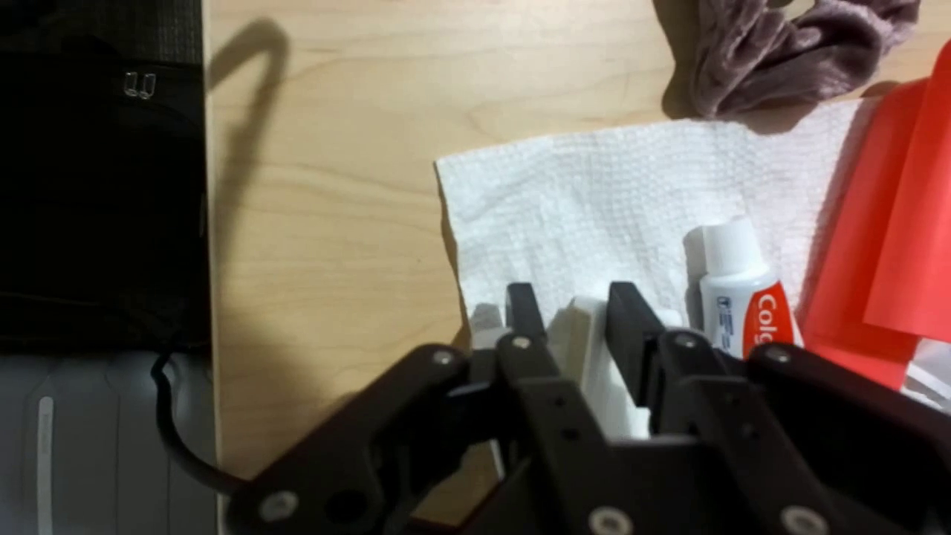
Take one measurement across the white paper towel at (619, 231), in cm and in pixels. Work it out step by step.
Physical span ≈ 14.1 cm
Opposite edges: (457, 250), (834, 206)
Span in pixels = √((834 − 457)² + (250 − 206)²) = 380 px
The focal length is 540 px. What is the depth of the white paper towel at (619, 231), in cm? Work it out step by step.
Depth = focal length × physical span ÷ span in pixels = 540 × 14.1 ÷ 380 = 20.0 cm
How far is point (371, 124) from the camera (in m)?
0.18
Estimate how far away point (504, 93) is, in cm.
18.4
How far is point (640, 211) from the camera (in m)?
0.19
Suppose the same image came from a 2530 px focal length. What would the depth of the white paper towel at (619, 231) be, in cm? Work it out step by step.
Depth = focal length × physical span ÷ span in pixels = 2530 × 14.1 ÷ 380 = 93.9 cm
